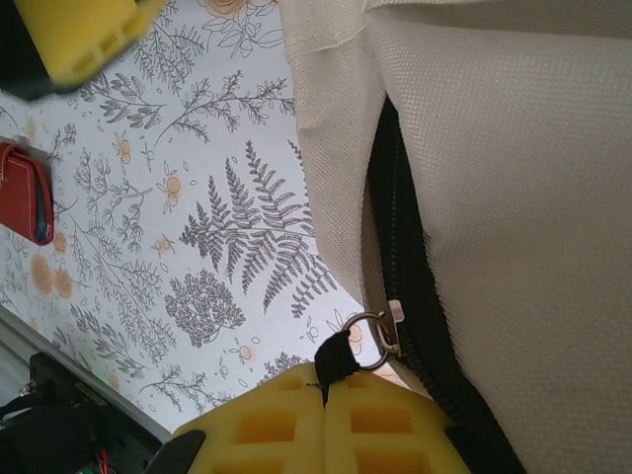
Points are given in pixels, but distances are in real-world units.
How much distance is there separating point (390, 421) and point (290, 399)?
0.062 ft

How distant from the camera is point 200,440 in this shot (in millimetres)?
60

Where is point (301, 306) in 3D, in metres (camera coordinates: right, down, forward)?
(-0.010, 0.040, 0.220)

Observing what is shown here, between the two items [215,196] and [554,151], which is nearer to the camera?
[554,151]

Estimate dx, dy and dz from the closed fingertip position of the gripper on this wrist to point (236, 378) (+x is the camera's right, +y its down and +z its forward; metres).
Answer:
(-0.056, 0.059, 0.162)

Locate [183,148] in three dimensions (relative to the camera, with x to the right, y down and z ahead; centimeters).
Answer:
(-8.9, -5.8, 25.2)

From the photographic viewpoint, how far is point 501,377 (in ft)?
0.20

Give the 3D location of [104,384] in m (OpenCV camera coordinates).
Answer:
(-0.194, 0.134, 0.344)

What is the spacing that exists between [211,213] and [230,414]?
192 millimetres

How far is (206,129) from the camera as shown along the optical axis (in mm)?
239

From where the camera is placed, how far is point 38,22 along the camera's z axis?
0.13 m

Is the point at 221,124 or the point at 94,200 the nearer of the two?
the point at 221,124

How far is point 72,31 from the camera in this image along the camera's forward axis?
0.427 feet

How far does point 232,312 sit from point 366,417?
0.19 metres

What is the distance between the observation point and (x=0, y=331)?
0.44 metres

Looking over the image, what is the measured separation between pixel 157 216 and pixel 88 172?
0.296 feet

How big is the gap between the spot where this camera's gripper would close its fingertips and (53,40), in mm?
141

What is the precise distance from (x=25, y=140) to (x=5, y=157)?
0.086ft

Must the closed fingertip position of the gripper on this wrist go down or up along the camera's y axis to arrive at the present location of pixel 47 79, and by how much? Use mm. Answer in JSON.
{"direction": "up", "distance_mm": 89}

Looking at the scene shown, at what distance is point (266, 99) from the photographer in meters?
0.21

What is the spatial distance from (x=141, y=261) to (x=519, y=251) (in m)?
0.28

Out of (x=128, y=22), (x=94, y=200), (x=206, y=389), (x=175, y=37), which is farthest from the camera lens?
(x=94, y=200)

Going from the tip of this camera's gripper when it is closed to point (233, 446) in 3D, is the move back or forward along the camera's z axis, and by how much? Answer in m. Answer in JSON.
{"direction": "back", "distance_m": 0.034}

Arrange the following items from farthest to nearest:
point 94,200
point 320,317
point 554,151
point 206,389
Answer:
point 94,200, point 206,389, point 320,317, point 554,151

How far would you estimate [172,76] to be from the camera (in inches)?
9.77

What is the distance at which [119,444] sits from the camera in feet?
1.06

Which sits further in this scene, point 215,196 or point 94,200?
point 94,200
